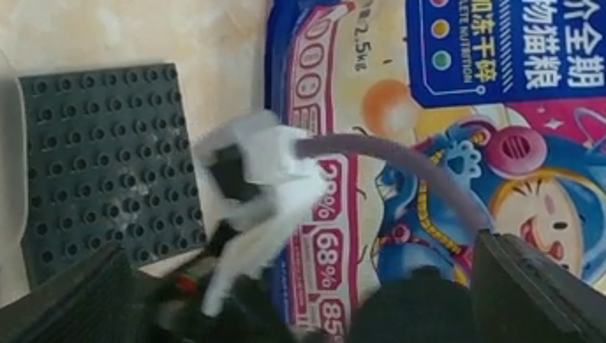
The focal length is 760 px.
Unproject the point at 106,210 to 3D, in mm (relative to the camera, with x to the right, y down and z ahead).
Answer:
(-120, 23, 469)

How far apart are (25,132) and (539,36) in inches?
12.07

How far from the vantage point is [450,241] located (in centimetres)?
47.0

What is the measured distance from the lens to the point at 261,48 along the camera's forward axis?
590mm

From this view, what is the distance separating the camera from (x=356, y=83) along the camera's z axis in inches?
19.71

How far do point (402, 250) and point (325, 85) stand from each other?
0.405ft

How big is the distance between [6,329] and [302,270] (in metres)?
0.430

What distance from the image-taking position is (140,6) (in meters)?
0.510

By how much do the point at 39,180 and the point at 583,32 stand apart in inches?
13.00

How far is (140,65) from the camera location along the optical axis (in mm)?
496

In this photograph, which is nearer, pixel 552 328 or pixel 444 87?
pixel 552 328

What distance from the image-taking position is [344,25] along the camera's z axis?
1.686 feet

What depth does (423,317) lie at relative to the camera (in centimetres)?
24.3

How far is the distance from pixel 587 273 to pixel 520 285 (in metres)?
0.337

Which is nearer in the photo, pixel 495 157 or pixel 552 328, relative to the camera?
pixel 552 328

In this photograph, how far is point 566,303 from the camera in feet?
0.367

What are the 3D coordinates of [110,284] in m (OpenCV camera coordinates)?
(-0.032, 0.019, 0.128)

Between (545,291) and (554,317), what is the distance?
1.2 cm

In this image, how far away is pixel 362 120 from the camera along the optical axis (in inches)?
19.81

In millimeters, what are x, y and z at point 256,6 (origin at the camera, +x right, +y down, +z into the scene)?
(-36, -129, 589)
